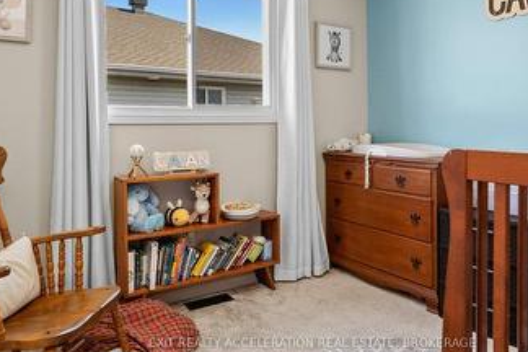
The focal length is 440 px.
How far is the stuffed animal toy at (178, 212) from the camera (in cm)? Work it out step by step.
Endpoints: (178, 198), (178, 226)
True span ≈ 16.2 cm
Span in pixels = 226 - 198 = 28 px
Distance = focal length × true span / span in pixels = 440 × 16.2 / 28 = 254.6 cm
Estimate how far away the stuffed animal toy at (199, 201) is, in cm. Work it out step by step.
Endpoints: (201, 180), (201, 222)
True span ≈ 25.4 cm
Span in pixels = 222 - 180 = 42 px
Distance = focal length × true span / span in pixels = 440 × 25.4 / 42 = 266.1 cm
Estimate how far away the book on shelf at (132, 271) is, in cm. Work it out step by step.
Endpoints: (132, 250), (131, 292)
True span ≈ 22.8 cm
Span in pixels = √((132 - 131)² + (292 - 250)²) = 42 px
Distance = focal length × true span / span in pixels = 440 × 22.8 / 42 = 238.9 cm
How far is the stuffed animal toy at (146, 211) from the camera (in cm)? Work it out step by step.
Endpoints: (146, 184), (146, 232)
True span ≈ 26.8 cm
Span in pixels = 232 - 184 = 48 px
Distance = focal length × true span / span in pixels = 440 × 26.8 / 48 = 245.7 cm
